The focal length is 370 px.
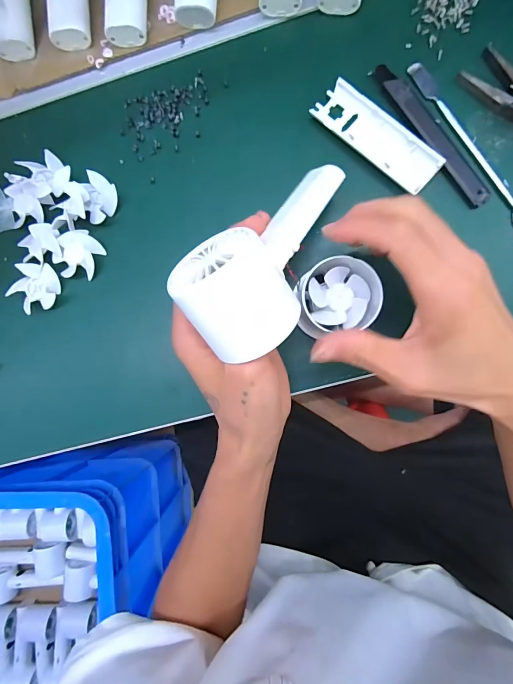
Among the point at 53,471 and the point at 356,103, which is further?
the point at 53,471

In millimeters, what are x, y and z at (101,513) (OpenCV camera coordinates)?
(-163, 179, 389)

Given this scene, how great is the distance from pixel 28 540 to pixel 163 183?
0.732 m

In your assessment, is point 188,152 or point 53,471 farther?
point 53,471

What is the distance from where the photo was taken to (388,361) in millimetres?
216

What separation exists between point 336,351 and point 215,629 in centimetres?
24.6

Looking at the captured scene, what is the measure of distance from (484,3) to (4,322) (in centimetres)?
46.1

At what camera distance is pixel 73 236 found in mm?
293

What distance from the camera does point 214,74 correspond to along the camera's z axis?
0.298m

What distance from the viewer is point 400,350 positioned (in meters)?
0.214

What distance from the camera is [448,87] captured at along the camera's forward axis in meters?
0.282

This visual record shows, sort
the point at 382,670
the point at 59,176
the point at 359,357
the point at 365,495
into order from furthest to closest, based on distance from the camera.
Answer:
the point at 365,495 → the point at 59,176 → the point at 382,670 → the point at 359,357

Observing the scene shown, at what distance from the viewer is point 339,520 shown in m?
0.503

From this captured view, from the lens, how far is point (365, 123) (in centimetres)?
28.2

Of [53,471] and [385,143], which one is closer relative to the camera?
[385,143]

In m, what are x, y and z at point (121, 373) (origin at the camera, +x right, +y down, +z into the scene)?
(-0.126, 0.029, 0.343)

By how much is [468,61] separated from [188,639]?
1.561 feet

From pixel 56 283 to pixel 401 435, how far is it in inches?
18.15

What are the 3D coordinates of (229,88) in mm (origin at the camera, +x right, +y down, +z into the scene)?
(-22, -209, 297)

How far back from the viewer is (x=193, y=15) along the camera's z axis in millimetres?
284

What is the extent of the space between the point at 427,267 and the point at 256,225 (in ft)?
0.326

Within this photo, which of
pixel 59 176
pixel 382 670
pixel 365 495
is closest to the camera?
pixel 382 670

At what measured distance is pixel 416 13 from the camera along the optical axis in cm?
28.6
